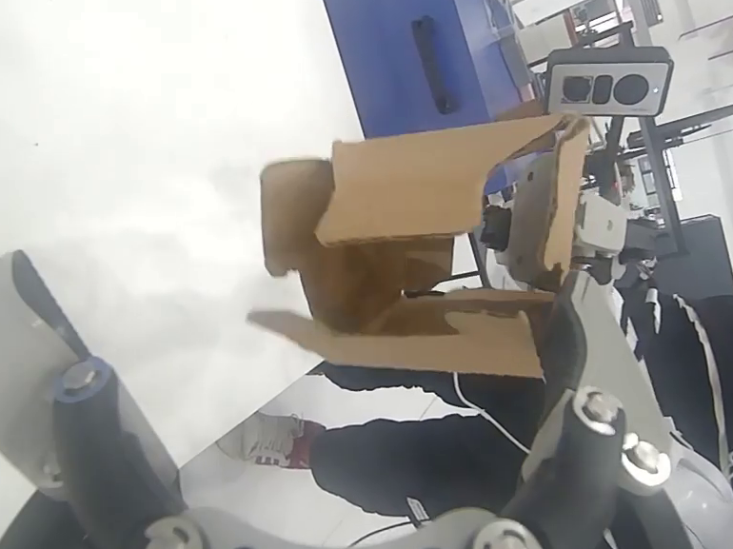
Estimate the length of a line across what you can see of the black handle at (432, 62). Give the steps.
Actual size ≈ 14.1 cm
Edges: (420, 18), (447, 113)
Size in pixels = √((447 - 420)² + (113 - 18)²) = 99 px
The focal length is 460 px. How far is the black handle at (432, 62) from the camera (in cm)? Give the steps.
Depth = focal length · actual size / size in pixels = 460 · 14.1 / 99 = 65.5 cm
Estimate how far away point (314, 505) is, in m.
1.36
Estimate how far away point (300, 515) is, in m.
1.30
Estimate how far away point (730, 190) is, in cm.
504.2
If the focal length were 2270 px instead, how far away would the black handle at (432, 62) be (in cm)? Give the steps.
Depth = focal length · actual size / size in pixels = 2270 · 14.1 / 99 = 323.3 cm
